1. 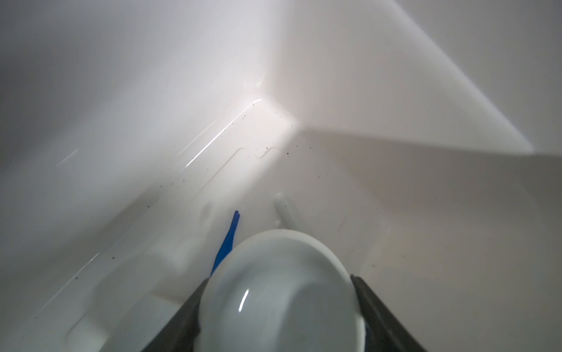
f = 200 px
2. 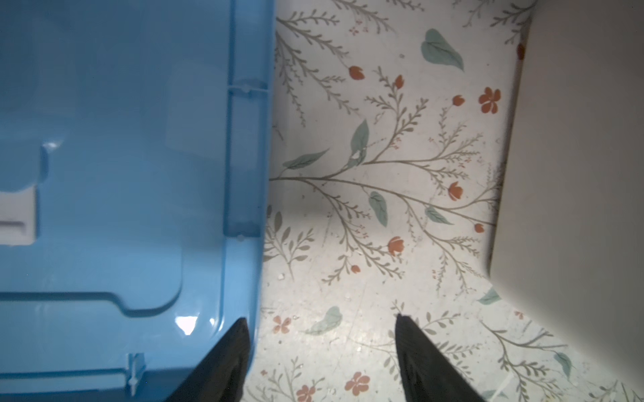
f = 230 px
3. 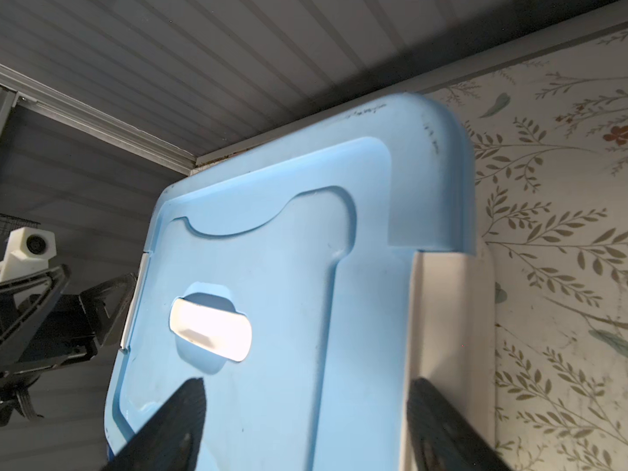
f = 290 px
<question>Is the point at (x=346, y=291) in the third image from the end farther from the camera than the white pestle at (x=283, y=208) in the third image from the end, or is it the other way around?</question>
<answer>The white pestle at (x=283, y=208) in the third image from the end</answer>
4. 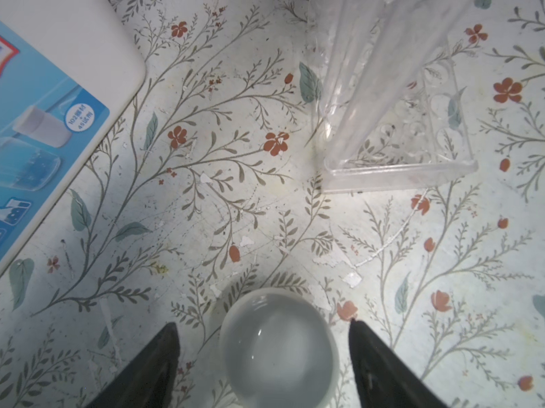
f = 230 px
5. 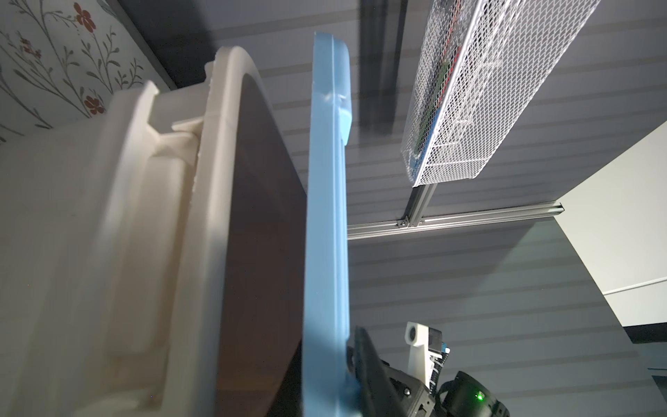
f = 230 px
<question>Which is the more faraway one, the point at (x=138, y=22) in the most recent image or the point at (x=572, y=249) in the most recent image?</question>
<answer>The point at (x=572, y=249) in the most recent image</answer>
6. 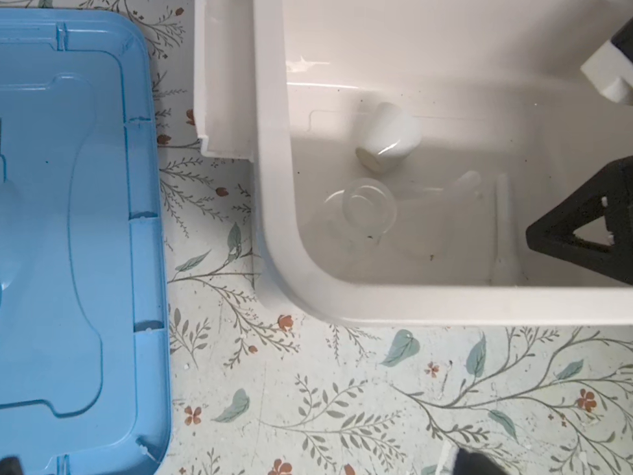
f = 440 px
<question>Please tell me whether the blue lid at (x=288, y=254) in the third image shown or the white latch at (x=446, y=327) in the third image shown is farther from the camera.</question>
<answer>The blue lid</answer>
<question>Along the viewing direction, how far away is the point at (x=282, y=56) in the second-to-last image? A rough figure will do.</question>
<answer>~13 in</answer>
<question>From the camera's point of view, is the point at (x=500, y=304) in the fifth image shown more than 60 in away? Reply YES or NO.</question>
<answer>NO</answer>
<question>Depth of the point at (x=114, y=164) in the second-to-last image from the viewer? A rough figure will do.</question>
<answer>~3 in</answer>
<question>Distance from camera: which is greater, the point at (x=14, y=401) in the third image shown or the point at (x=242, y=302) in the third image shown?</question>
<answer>The point at (x=14, y=401) in the third image shown</answer>
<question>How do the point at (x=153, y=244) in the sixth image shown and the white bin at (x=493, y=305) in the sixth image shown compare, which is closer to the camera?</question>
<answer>The white bin at (x=493, y=305) in the sixth image shown</answer>
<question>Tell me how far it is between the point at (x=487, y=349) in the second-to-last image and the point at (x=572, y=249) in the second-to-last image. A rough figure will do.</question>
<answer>~16 in</answer>
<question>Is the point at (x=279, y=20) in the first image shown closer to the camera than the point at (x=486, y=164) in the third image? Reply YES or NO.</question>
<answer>YES</answer>
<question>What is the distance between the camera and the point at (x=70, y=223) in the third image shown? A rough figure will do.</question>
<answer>~25 in</answer>
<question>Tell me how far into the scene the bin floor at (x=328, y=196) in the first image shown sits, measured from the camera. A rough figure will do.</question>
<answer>~8 in</answer>
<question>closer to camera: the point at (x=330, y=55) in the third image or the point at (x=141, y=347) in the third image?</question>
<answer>The point at (x=141, y=347) in the third image</answer>
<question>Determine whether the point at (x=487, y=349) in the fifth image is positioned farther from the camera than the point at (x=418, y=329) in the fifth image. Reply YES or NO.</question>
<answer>YES</answer>
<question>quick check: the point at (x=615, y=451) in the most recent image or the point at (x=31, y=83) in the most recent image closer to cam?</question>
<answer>The point at (x=31, y=83) in the most recent image</answer>
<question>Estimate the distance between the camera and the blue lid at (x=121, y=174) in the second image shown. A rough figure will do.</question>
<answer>~5 in</answer>
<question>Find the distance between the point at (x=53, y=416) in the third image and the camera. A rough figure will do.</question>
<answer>~25 in</answer>
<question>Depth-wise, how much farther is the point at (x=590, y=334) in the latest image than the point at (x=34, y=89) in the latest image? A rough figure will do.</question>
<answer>~4 in</answer>
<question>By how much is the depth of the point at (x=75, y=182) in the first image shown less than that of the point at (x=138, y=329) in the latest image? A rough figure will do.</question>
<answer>7 in</answer>
